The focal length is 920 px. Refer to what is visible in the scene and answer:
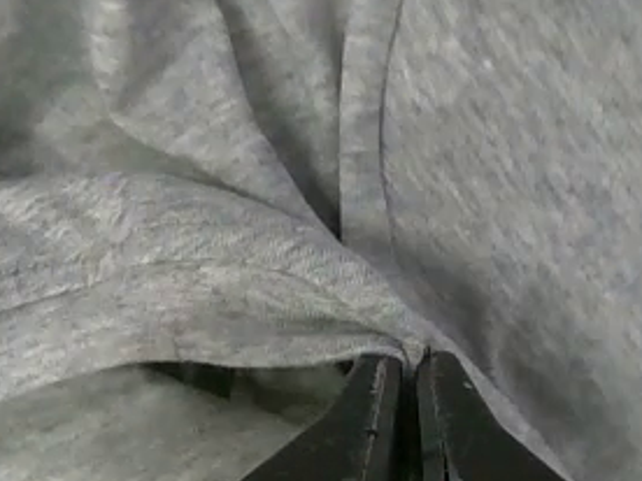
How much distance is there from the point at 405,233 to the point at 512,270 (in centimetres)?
2.3

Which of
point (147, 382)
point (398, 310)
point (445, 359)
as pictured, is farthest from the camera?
point (147, 382)

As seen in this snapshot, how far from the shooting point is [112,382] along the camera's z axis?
0.176 m

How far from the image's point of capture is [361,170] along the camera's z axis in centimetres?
18.3

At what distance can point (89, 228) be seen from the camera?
16.6 cm

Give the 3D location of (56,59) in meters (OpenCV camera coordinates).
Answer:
(-0.052, -0.036, 0.189)

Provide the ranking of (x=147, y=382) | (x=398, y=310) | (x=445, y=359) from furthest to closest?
(x=147, y=382), (x=398, y=310), (x=445, y=359)

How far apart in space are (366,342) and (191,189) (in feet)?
0.153

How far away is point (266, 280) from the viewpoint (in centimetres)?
16.1

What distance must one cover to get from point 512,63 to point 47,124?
0.315 feet

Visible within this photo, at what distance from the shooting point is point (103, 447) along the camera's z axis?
180 millimetres

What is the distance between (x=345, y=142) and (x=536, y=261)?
0.045m

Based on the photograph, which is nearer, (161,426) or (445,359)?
(445,359)

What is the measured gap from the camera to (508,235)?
0.183 m

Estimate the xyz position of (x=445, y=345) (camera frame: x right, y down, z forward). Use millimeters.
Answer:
(21, 18, 153)

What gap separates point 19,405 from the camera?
0.174 m

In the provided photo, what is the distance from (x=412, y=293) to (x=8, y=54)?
0.093 m

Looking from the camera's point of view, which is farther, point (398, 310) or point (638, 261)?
point (638, 261)

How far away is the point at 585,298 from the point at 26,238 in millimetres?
108

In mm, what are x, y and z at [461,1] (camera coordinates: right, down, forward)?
(28, -47, 177)

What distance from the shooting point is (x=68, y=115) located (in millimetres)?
194

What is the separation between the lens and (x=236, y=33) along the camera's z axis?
0.619ft

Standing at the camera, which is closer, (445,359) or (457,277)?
(445,359)
